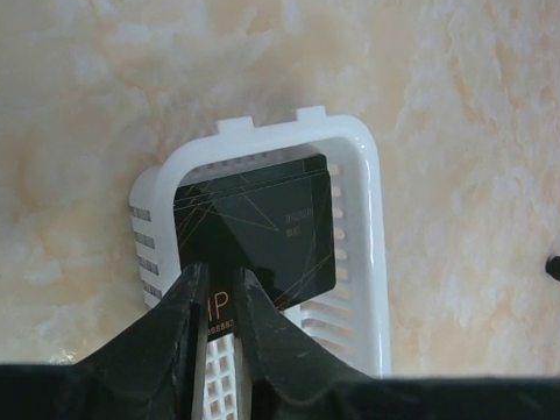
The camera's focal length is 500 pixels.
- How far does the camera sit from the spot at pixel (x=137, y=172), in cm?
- 18.7 cm
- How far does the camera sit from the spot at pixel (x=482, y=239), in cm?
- 36.7 cm
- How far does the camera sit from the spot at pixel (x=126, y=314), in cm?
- 19.0 cm
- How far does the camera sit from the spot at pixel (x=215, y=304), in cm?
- 18.8 cm
